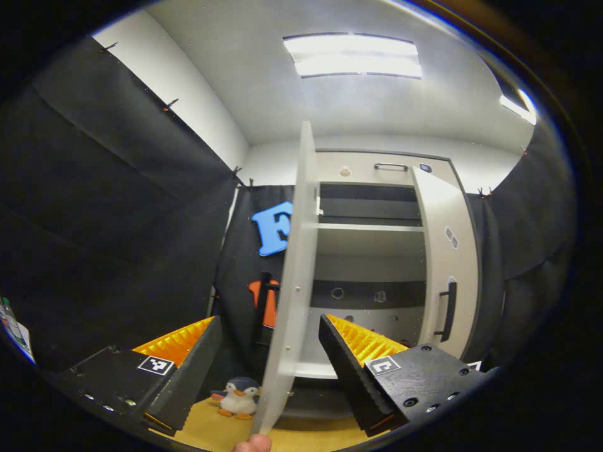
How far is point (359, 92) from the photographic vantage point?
1636mm

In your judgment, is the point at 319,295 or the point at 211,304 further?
the point at 211,304

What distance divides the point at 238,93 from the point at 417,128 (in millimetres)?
2199

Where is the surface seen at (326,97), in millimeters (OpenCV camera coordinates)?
(337, -1577, 1763)

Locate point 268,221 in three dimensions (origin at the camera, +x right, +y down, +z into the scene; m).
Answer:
(-0.223, -0.032, 1.350)

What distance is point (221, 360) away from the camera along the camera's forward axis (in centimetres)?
92.1

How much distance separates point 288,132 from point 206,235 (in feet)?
6.374

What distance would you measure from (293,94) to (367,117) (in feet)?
2.932

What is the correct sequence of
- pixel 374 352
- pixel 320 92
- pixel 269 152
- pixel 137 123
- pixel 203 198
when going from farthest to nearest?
pixel 269 152, pixel 320 92, pixel 203 198, pixel 137 123, pixel 374 352

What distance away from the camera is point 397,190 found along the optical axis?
60.5 cm

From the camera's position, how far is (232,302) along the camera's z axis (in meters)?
1.103

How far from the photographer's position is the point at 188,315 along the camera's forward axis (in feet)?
2.835

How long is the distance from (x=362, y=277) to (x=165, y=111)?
46.97 inches

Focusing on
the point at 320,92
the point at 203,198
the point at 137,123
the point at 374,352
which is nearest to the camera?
the point at 374,352

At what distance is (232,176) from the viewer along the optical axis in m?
1.309

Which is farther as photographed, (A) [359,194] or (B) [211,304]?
(B) [211,304]

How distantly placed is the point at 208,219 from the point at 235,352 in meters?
0.958

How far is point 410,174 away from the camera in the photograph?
581 mm

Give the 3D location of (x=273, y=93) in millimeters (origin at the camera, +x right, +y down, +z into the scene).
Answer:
(-237, -1641, 1721)

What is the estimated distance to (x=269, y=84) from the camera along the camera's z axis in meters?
1.598

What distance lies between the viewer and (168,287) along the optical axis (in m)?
0.774

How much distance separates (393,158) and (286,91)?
70.72 inches
